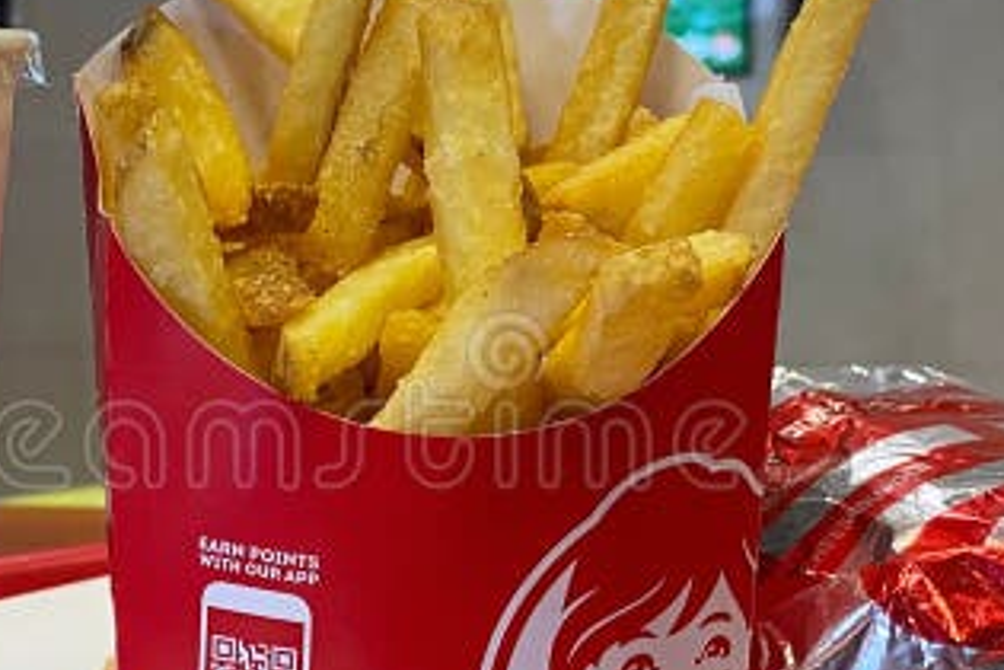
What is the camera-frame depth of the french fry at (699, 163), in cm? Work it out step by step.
Opposite edges: (721, 102), (643, 244)
Actual size across the line of sight ≈ 2.2 cm
Size in the image = sqrt((721 - 643)^2 + (244 - 102)^2) = 162 px
Focal length ≈ 2030 px
Depth = focal length * actual size / size in the image = 2030 * 2.2 / 162 = 27.6 cm
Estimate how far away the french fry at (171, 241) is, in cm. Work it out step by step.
Opposite edges: (155, 110), (236, 366)
Actual size across the line of sight ≈ 3.4 cm
Size in the image = sqrt((236 - 155)^2 + (366 - 110)^2) = 269 px
Depth = focal length * actual size / size in the image = 2030 * 3.4 / 269 = 25.7 cm
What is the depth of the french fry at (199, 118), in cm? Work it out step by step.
Opposite edges: (130, 29), (252, 204)
Actual size across the line of sight ≈ 3.1 cm
Size in the image = sqrt((252 - 130)^2 + (204 - 29)^2) = 213 px
Depth = focal length * actual size / size in the image = 2030 * 3.1 / 213 = 29.5 cm
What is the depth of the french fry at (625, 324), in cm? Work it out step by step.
Opposite edges: (548, 393), (698, 259)
Actual size across the line of sight ≈ 2.5 cm
Size in the image = sqrt((698 - 548)^2 + (393 - 259)^2) = 201 px
Depth = focal length * actual size / size in the image = 2030 * 2.5 / 201 = 25.2 cm
